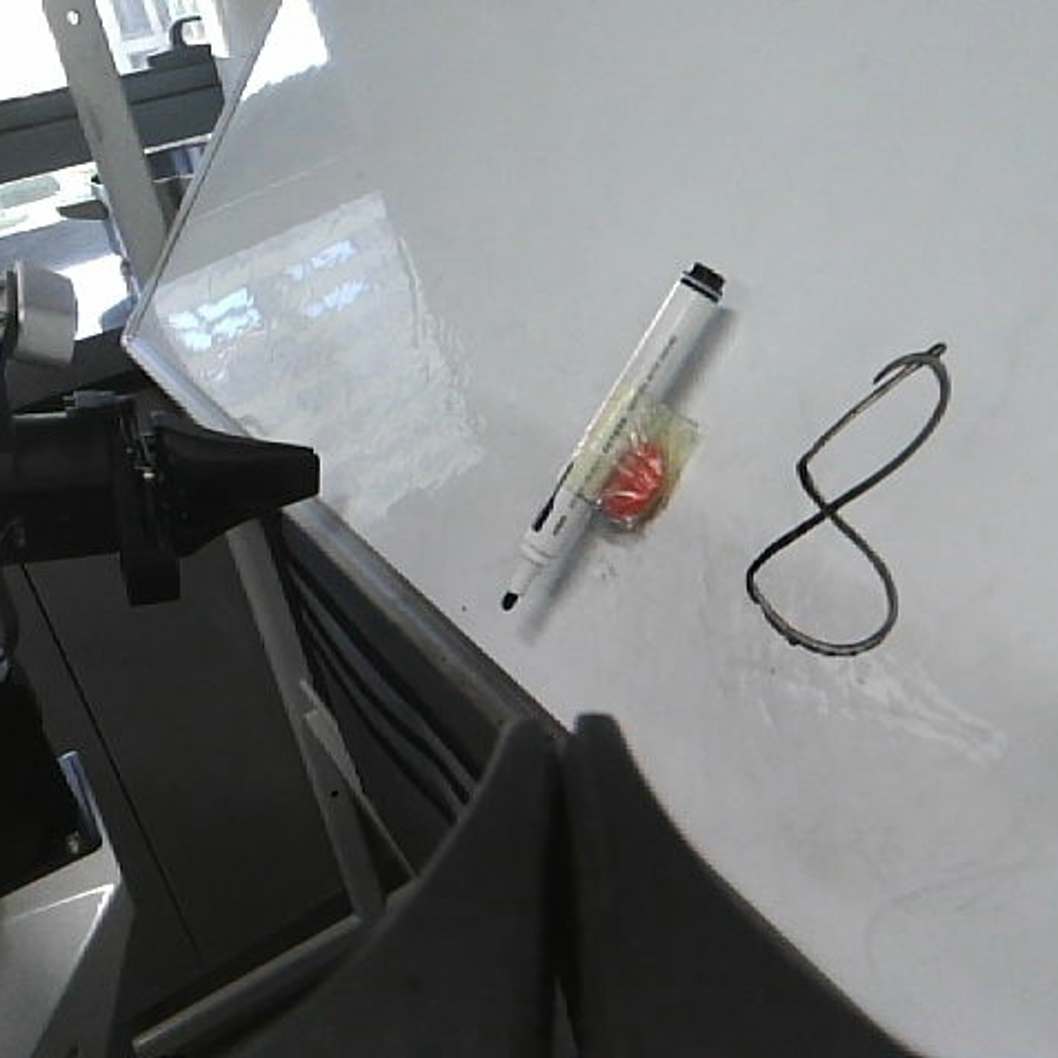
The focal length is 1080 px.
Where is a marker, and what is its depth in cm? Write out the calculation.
Pixel: (679, 323)
Edge pixels: (505, 609), (712, 270)
Span in the image = √((712 - 505)² + (609 - 270)²) = 397 px
Physical span ≈ 14.9 cm
Distance = focal length · physical span / span in the image = 1080 · 14.9 / 397 = 40.5 cm
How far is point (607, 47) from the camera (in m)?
0.488
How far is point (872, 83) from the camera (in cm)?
36.3
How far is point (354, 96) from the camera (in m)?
0.708
